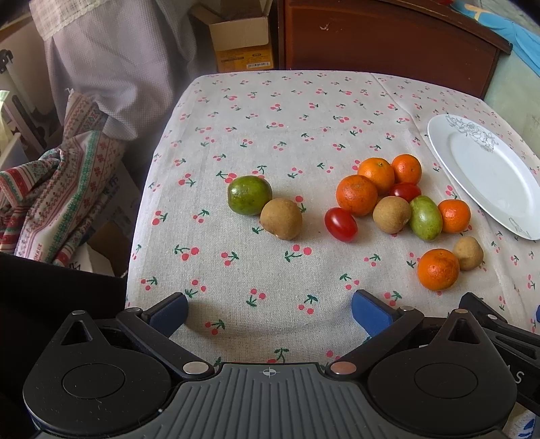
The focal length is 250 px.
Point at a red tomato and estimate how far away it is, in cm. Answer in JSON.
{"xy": [341, 225], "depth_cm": 16.5}
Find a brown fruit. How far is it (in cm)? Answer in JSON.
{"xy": [281, 218], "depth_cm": 16.0}
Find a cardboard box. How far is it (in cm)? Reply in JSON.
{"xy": [241, 39], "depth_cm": 40.3}
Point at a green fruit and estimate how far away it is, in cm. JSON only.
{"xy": [249, 195], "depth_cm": 16.7}
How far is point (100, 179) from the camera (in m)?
0.34
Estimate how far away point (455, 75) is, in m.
0.31
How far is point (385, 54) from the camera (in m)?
0.32
